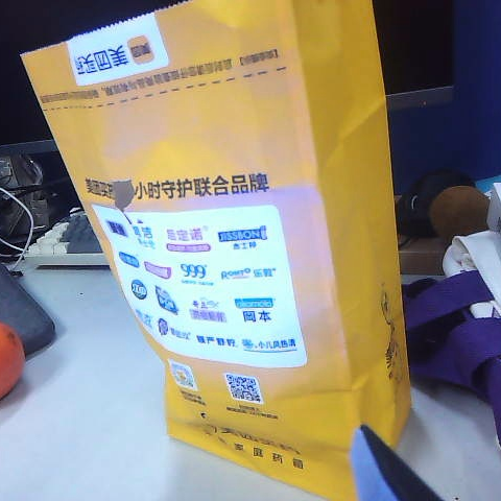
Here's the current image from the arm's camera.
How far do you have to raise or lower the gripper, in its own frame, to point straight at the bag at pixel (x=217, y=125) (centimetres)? up 2.5 cm
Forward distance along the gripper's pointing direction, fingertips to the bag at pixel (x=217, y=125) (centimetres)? 12.3 cm
